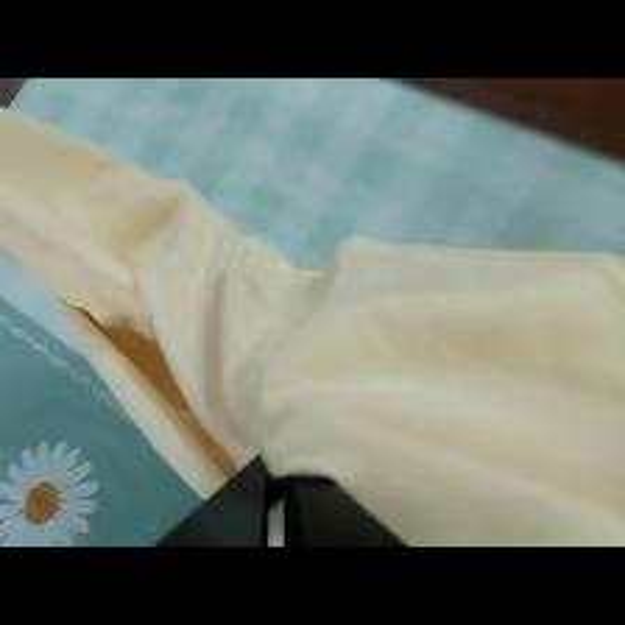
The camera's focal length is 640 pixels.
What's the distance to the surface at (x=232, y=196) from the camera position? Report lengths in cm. 60.2 cm from the camera.
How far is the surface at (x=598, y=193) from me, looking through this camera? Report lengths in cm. The surface at (x=598, y=193) sits about 48.3 cm away.
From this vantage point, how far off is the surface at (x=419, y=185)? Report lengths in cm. The surface at (x=419, y=185) sits about 53.6 cm away.
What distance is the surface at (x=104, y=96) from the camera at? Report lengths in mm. 685 mm from the camera.
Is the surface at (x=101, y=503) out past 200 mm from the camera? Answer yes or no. yes
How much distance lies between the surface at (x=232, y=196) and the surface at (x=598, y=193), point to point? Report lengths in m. That's roughly 0.307 m.
